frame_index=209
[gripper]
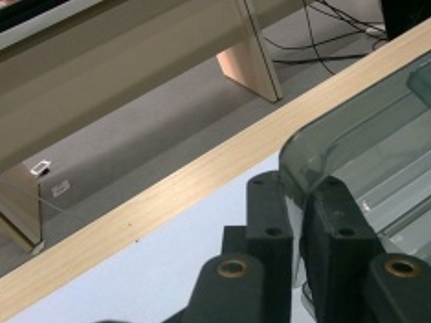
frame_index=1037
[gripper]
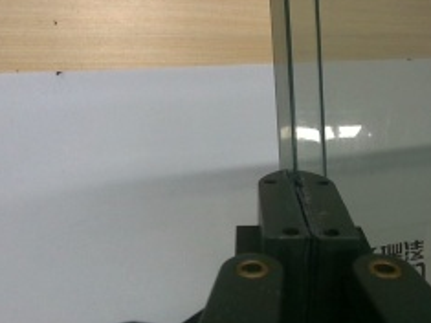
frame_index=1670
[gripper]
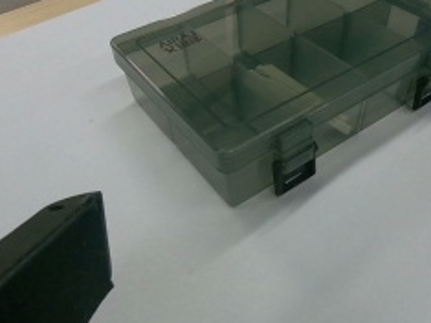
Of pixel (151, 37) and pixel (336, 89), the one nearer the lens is pixel (336, 89).
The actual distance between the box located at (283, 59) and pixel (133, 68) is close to 3.6 inches.
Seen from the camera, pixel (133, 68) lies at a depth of 9.6 inches.
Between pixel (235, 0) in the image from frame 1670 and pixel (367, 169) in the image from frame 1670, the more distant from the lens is pixel (235, 0) in the image from frame 1670.
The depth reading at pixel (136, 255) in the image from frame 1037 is 6.3 inches.
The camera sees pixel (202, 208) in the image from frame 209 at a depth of 13.1 inches.
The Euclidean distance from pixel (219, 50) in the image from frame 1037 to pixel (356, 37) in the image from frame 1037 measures 3.8 inches.
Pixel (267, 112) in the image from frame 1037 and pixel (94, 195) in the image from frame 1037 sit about 3.6 inches from each other.
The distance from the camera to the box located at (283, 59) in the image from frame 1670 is 9.9 inches.
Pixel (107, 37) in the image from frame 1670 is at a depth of 14.0 inches.
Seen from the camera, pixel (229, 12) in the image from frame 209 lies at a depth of 63.0 inches.
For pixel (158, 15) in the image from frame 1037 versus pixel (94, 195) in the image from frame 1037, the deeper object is pixel (158, 15) in the image from frame 1037.
